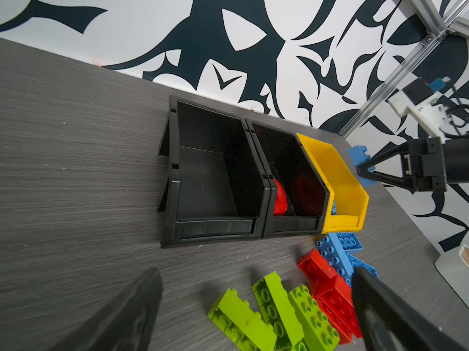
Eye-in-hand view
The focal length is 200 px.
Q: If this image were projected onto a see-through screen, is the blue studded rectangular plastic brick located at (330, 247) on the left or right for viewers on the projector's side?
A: right
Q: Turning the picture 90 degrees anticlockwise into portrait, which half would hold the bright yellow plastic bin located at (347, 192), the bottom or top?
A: top
